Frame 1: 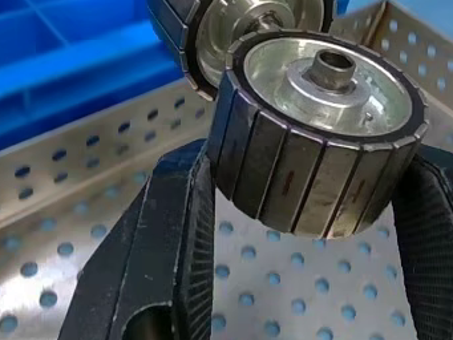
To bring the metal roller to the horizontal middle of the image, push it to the left.
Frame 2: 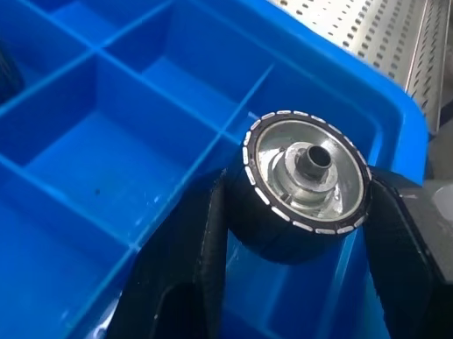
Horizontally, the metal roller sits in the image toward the right.
